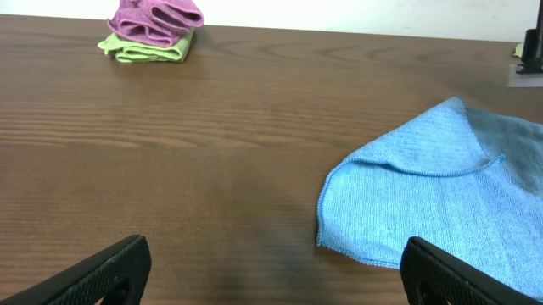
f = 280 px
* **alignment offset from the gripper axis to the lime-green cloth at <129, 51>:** 9 inches left, 1 inch up
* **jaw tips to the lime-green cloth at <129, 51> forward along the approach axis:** 15 inches
